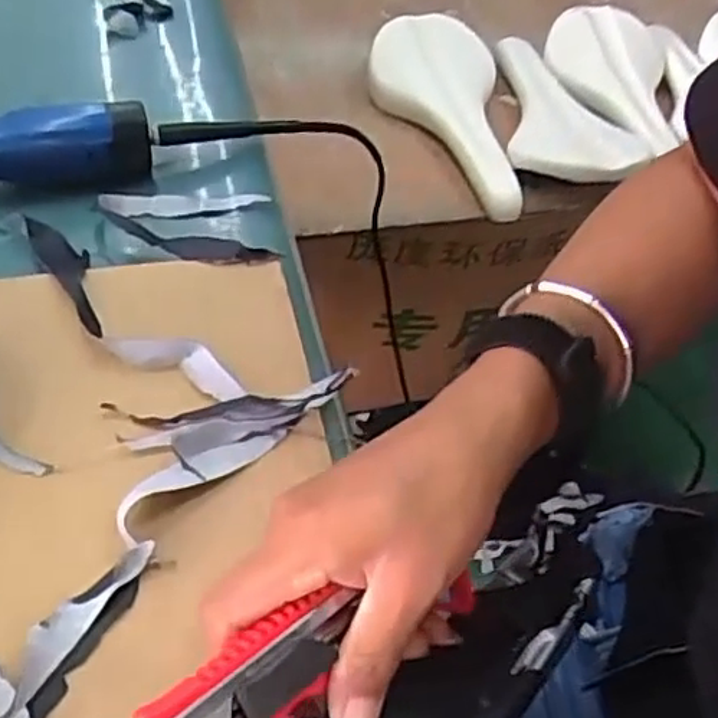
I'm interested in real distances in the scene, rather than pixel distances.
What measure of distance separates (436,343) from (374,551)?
2.843 feet

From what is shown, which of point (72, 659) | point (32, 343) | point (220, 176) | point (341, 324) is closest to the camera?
point (72, 659)

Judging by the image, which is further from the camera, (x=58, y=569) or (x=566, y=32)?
(x=566, y=32)

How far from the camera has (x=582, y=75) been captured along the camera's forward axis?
0.964 m

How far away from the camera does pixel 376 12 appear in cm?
108.4

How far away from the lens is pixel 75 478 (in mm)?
372

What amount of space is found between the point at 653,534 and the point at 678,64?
0.703 metres

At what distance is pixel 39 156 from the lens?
0.492 metres

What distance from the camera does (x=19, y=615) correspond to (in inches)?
12.95

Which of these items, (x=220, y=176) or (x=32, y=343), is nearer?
(x=32, y=343)

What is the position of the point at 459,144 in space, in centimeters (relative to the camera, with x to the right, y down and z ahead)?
(10.5, -22.3, 88.5)

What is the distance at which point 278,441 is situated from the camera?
39.5cm

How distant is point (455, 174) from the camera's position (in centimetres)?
85.4

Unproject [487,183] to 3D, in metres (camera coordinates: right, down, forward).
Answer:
(0.129, -0.176, 0.855)

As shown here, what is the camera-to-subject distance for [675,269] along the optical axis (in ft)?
1.231

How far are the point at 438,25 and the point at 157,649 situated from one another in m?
0.796

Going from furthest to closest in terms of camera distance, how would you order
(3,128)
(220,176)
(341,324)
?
(341,324), (220,176), (3,128)

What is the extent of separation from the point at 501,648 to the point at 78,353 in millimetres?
240

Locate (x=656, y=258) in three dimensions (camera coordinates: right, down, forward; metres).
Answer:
(0.130, -0.044, 0.373)

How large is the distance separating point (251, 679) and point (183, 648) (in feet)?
0.251

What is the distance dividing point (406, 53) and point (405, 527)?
0.746 meters

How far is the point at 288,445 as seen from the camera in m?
0.392

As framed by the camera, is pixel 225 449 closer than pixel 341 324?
Yes
